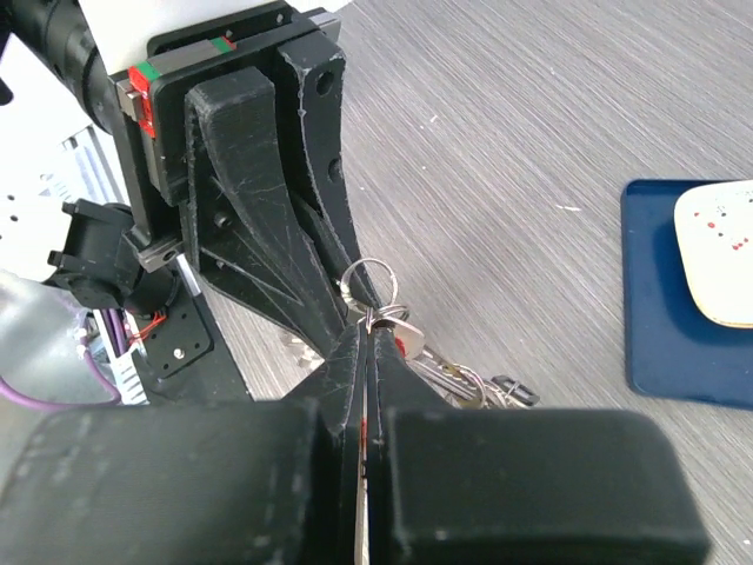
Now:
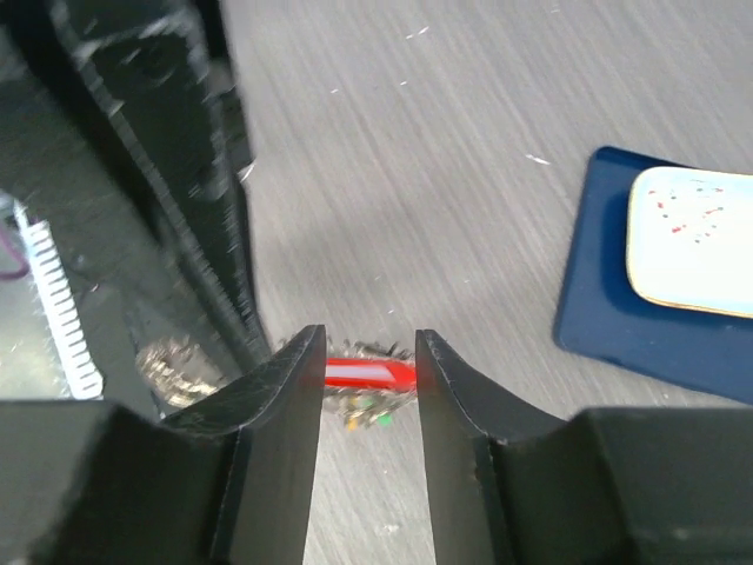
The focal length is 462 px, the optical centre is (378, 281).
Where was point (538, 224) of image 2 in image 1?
[583, 269]
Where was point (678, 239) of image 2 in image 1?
[742, 255]
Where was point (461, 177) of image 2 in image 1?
[495, 240]
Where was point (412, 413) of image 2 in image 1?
hidden
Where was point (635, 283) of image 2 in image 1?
[705, 309]
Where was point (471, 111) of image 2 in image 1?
[492, 178]
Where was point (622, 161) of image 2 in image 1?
[657, 191]
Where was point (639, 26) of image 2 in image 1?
[639, 65]
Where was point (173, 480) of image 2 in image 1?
on the gripper
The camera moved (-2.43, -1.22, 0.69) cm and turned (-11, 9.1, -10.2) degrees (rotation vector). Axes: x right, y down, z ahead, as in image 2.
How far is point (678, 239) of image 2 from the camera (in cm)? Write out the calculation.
Same point in image 1: (742, 255)
Lens distortion: small
With the camera's turn undone = (742, 255) rotated by (11, -9.1, 10.2) degrees = (647, 226)
Shift in x = 647 − 678 = -31 px
Pixels from centre = 647 − 378 = 269 px
Depth = (focal length × move right − pixels from centre × move ahead) ÷ shift = (462 × (-2.43) − 269 × 0.69) ÷ (-31) = (-1122.66 − 185.61) ÷ (-31) = -1308.27 ÷ (-31) = 42.2 cm
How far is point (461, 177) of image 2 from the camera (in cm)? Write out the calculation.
Same point in image 1: (495, 240)
Lens distortion: small
With the camera's turn undone = (495, 240) rotated by (11, -9.1, 10.2) degrees = (435, 166)
Shift in x = 435 − 461 = -26 px
Pixels from centre = 435 − 378 = 57 px
Depth = (focal length × move right − pixels from centre × move ahead) ÷ shift = (462 × (-2.43) − 57 × 0.69) ÷ (-26) = (-1122.66 − 39.33) ÷ (-26) = -1161.99 ÷ (-26) = 44.7 cm
